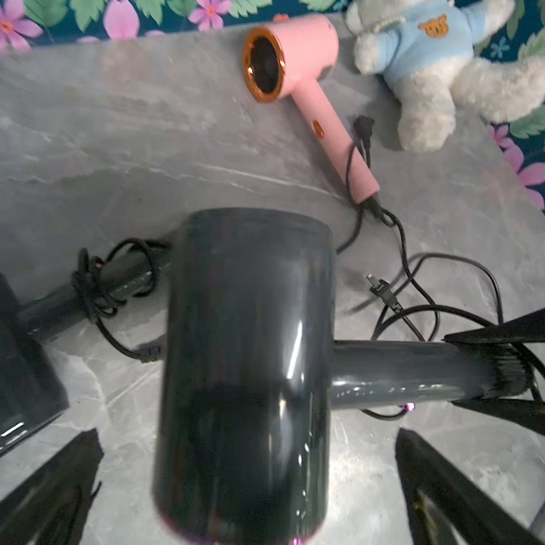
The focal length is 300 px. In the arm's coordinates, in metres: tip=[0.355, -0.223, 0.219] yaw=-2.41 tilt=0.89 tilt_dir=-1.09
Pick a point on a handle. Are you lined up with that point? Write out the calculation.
Handle: pixel (309, 95)
Going straight down, the gripper lands at: (254, 446)
Gap right in the image: about 0.116 m
Gap up in the image: about 0.349 m
Image right, in the arm's axes = (cos(yaw), sin(yaw)) = (cos(-2.41), sin(-2.41)) = (-0.744, -0.668)
Image up, in the arm's axes = (-sin(yaw), cos(yaw)) = (0.668, -0.744)
Move = gap right * image right + gap up * image up = 0.116 * (-0.744, -0.668) + 0.349 * (0.668, -0.744) = (0.147, -0.337) m
Goal = tip + move = (0.355, -0.223) + (0.147, -0.337) = (0.502, -0.560) m
Length of the move = sqrt(0.147^2 + (-0.337)^2) = 0.368 m
Lined up (within 0.02 m)? 0.368 >= 0.02, so no
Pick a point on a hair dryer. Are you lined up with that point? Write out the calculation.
Hair dryer: pixel (290, 52)
Going straight down, the gripper lands at: (254, 446)
Gap right in the image: about 0.080 m
Gap up in the image: about 0.369 m
Image right, in the arm's axes = (cos(yaw), sin(yaw)) = (cos(-2.41), sin(-2.41)) = (-0.744, -0.668)
Image up, in the arm's axes = (-sin(yaw), cos(yaw)) = (0.668, -0.744)
Move = gap right * image right + gap up * image up = 0.080 * (-0.744, -0.668) + 0.369 * (0.668, -0.744) = (0.187, -0.328) m
Goal = tip + move = (0.355, -0.223) + (0.187, -0.328) = (0.542, -0.551) m
Length of the move = sqrt(0.187^2 + (-0.328)^2) = 0.378 m
Lined up (within 0.02 m)? 0.378 >= 0.02, so no
